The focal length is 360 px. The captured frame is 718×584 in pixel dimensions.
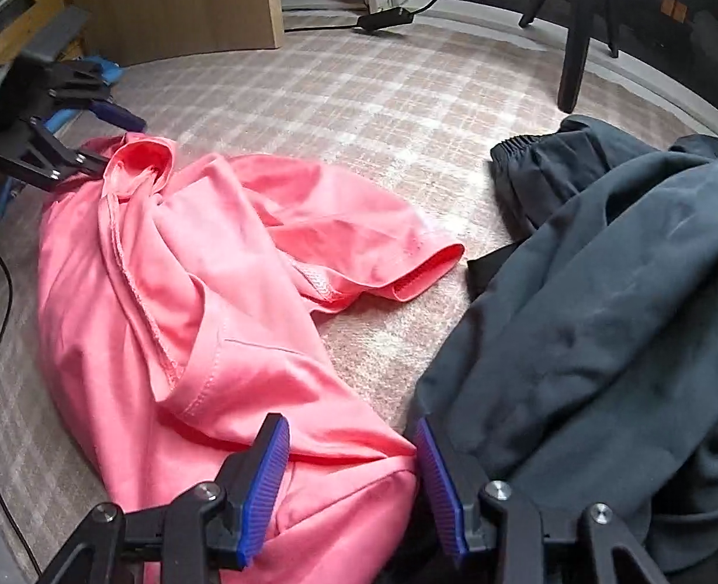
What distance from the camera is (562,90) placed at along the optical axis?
0.22 meters

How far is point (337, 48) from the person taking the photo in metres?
0.33

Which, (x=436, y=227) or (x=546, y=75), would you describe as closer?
(x=436, y=227)

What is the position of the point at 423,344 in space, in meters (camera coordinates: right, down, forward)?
(0.032, 0.025, 0.174)

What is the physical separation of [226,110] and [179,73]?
0.19m

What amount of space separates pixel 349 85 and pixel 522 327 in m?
0.26

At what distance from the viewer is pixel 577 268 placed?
131 millimetres

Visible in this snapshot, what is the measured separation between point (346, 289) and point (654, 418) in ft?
0.48

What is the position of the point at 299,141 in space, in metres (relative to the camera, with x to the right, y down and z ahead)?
(-0.044, -0.115, 0.255)

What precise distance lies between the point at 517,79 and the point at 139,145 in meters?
0.32

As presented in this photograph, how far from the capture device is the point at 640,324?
97 millimetres

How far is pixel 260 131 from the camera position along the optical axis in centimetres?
26.9

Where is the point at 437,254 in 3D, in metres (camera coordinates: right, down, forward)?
(0.040, -0.020, 0.182)

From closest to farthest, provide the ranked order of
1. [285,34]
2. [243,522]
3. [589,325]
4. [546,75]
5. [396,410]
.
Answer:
1. [243,522]
2. [589,325]
3. [396,410]
4. [546,75]
5. [285,34]

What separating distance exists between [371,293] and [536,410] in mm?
104

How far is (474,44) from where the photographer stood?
0.31 meters

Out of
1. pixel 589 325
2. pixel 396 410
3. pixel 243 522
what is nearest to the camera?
pixel 243 522

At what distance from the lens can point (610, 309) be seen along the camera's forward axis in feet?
0.35

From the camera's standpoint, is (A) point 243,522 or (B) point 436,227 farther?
(B) point 436,227

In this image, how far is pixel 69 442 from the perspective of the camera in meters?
0.17

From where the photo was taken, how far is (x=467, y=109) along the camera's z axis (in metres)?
0.25

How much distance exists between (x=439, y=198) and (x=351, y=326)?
0.316 ft

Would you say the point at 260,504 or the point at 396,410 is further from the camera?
the point at 396,410
